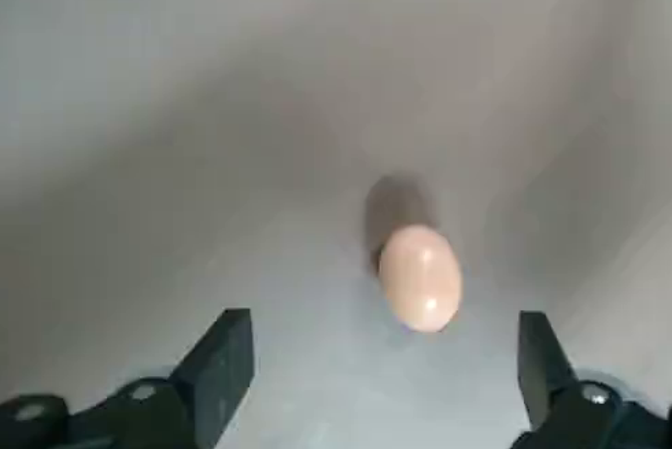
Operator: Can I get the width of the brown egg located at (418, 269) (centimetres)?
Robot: Something like 4.0 cm.
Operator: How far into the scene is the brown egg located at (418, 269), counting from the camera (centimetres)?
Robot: Maybe 26.1 cm.
